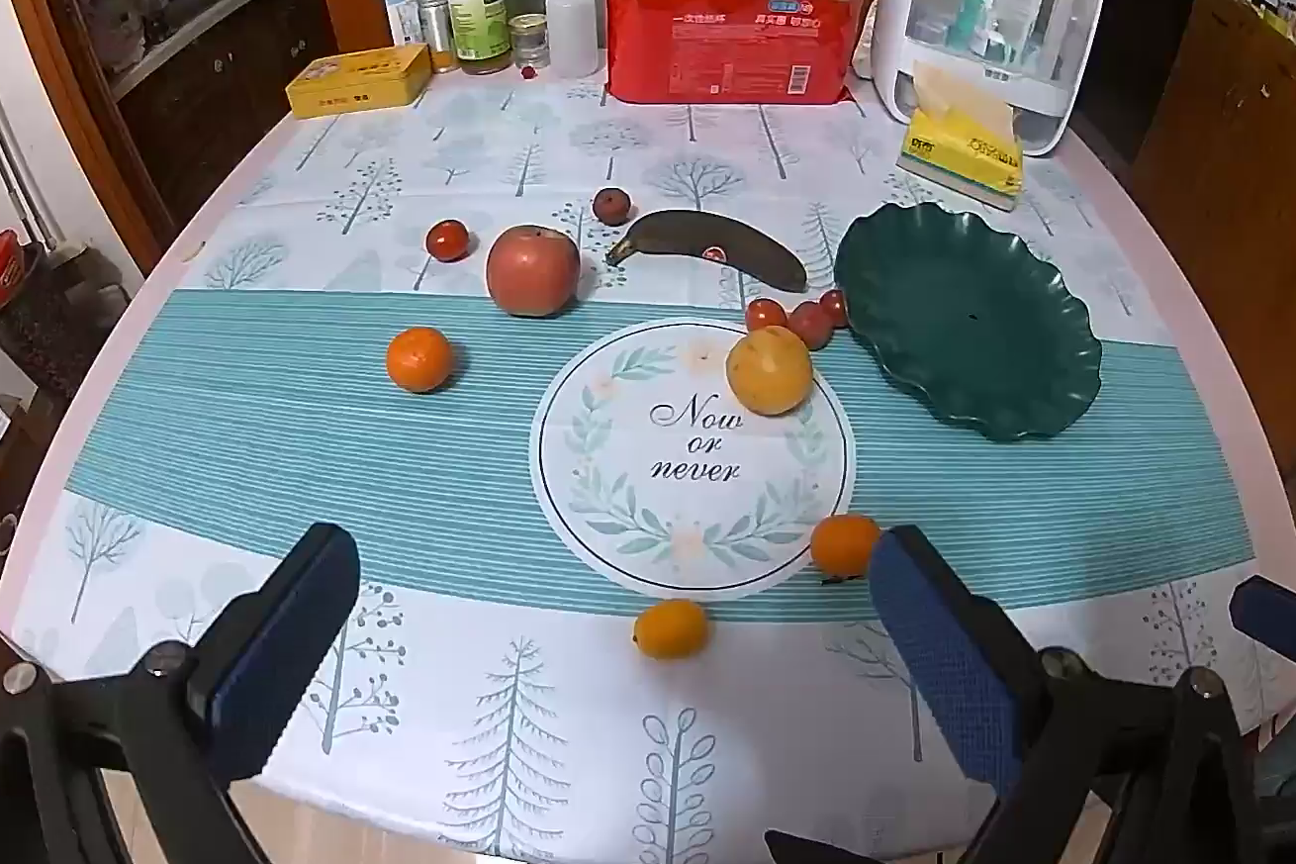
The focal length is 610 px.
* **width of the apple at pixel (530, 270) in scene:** 6.5 cm.
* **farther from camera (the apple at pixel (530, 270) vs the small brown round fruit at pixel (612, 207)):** The small brown round fruit.
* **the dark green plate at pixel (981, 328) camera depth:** 41.3 cm.
